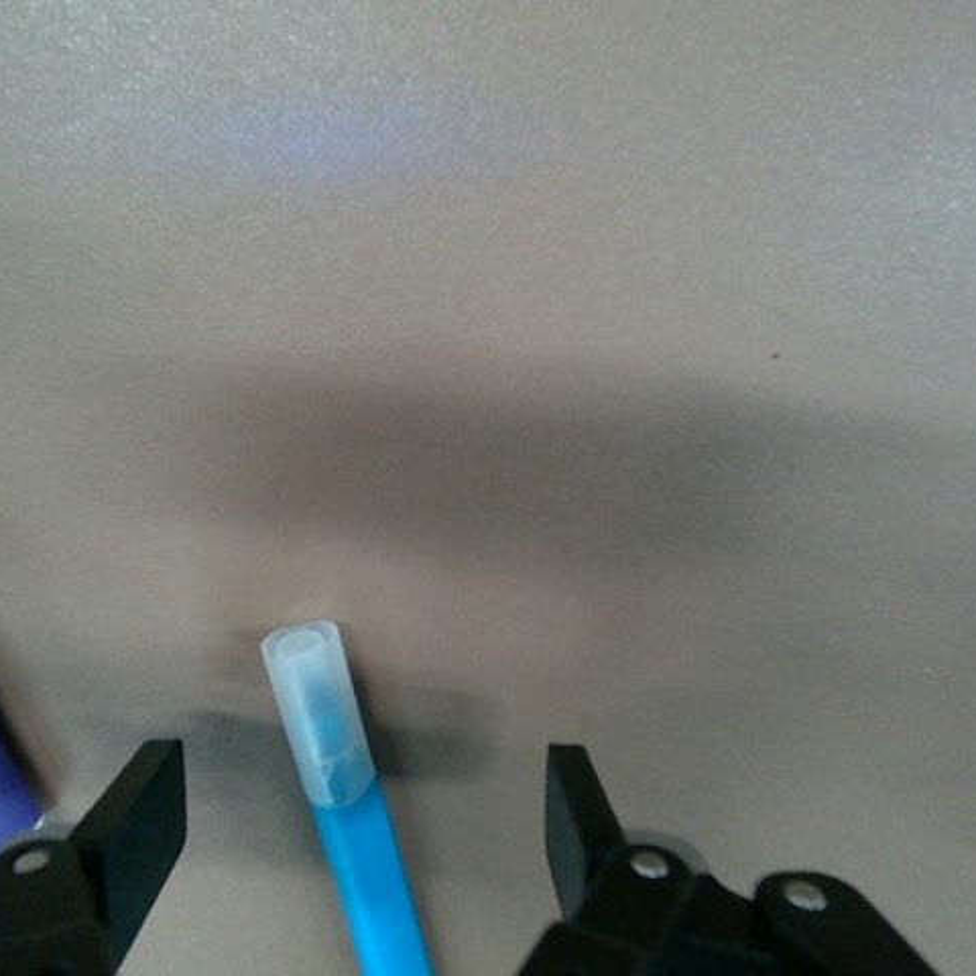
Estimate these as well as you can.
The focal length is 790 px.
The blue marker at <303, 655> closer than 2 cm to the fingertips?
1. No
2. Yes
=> 1.
